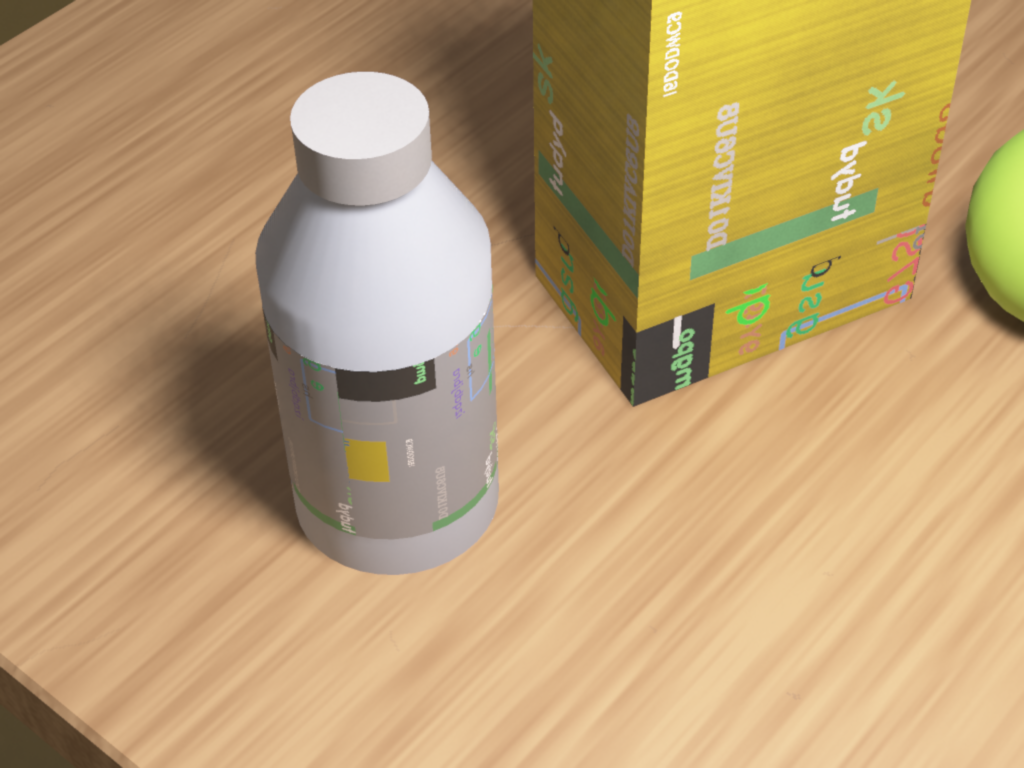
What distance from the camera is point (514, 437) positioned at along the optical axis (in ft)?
1.648

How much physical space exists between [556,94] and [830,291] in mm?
99

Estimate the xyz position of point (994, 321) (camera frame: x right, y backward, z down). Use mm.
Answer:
(140, -530, -18)

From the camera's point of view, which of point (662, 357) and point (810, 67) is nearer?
point (810, 67)

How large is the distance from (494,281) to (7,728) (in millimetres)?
1077

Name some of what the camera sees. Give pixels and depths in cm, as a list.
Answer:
- bottle (380, 333): 40.6 cm

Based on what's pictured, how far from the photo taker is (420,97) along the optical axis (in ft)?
1.308

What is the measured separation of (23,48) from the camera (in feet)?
2.059

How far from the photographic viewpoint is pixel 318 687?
17.63 inches

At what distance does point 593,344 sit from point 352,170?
0.148 meters

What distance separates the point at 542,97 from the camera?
49.0 centimetres

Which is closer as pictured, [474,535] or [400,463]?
[400,463]

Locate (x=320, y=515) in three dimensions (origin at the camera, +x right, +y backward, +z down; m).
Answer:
(-0.049, -0.463, 0.033)

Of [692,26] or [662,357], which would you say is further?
[662,357]

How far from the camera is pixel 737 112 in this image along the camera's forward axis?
0.447 metres

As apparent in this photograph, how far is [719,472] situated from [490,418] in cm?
7.4

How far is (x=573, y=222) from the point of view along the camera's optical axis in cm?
50.1

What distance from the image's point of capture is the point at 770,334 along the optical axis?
51.5 centimetres
